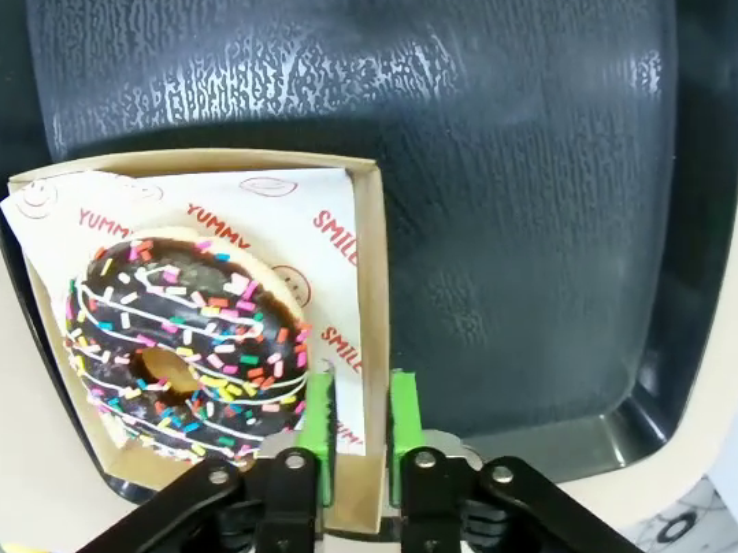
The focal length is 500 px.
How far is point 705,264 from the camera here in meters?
0.178

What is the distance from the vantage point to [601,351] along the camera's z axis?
0.216 m

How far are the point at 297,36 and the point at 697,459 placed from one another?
1.127 ft

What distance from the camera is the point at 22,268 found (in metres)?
0.157

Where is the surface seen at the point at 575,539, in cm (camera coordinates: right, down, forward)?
(3.7, 4.7, 7.4)

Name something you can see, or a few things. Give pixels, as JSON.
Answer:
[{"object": "sprinkled donut", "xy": [178, 348]}]

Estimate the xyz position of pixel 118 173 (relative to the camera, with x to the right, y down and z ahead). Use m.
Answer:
(-0.076, -0.032, 0.136)

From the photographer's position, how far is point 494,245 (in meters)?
0.189

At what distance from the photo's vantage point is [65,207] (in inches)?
5.37

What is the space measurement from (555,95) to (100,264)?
0.546 feet

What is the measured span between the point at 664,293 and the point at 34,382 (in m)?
0.316

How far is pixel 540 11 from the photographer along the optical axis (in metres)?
0.152

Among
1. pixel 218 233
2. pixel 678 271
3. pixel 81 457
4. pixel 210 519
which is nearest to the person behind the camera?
pixel 210 519

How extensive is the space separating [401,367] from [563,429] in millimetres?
96

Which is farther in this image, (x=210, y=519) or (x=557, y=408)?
(x=557, y=408)

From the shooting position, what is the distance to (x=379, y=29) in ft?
0.500

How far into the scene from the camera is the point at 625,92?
0.165m
